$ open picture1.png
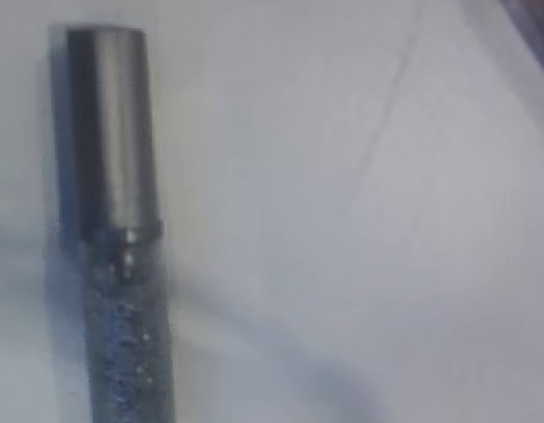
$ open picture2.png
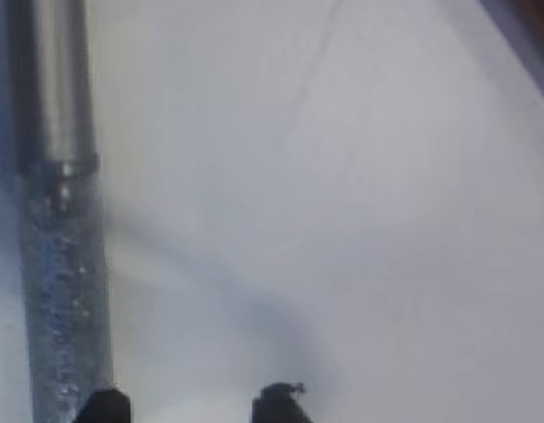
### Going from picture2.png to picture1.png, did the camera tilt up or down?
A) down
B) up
B)

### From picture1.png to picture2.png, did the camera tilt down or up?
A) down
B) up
A)

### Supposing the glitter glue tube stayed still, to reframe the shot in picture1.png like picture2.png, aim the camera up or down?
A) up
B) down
B)

